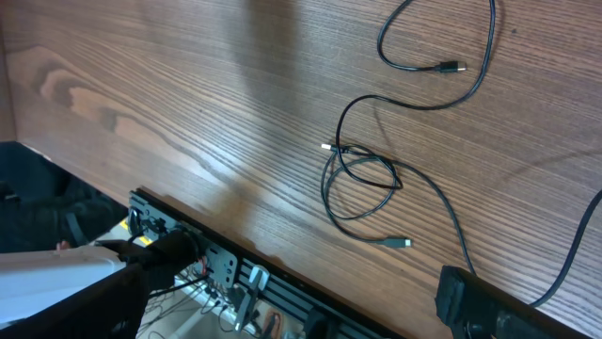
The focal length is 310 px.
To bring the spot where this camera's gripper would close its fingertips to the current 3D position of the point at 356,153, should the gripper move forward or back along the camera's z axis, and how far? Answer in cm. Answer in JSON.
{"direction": "forward", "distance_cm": 26.3}

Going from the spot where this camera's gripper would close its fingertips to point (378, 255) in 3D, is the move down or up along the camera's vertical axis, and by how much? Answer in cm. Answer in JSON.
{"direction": "down", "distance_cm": 7.6}

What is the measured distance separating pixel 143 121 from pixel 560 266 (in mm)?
584

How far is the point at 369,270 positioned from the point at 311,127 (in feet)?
0.659

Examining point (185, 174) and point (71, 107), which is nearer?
point (185, 174)

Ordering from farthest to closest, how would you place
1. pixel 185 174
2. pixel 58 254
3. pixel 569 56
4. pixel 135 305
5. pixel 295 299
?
pixel 185 174, pixel 295 299, pixel 58 254, pixel 569 56, pixel 135 305

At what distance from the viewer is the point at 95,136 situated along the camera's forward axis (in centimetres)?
56.8

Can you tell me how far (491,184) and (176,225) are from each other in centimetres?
44.5

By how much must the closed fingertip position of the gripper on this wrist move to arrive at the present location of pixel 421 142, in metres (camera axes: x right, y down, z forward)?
(0.134, -0.063, 0.234)

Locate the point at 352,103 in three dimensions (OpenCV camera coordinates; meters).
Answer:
(0.058, -0.070, 0.324)

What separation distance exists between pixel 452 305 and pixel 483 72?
27.1cm

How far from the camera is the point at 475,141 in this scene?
307 mm

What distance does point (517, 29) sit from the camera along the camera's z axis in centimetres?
26.9

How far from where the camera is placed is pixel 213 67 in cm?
41.5

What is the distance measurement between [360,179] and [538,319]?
0.312m

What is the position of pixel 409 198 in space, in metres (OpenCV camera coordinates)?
(0.129, 0.034, 0.351)

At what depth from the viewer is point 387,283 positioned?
0.394m

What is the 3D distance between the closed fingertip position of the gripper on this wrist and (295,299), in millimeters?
380

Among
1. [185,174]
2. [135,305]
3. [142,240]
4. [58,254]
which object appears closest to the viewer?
[135,305]

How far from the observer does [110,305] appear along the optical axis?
75mm

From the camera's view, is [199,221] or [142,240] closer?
[199,221]

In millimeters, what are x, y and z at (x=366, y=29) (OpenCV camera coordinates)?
(73, -147, 322)

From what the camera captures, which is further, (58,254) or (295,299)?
(295,299)

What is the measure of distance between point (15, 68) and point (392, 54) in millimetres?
744

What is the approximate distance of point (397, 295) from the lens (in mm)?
392

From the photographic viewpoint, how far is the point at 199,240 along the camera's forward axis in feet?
1.573

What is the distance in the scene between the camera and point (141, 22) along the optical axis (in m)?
0.447
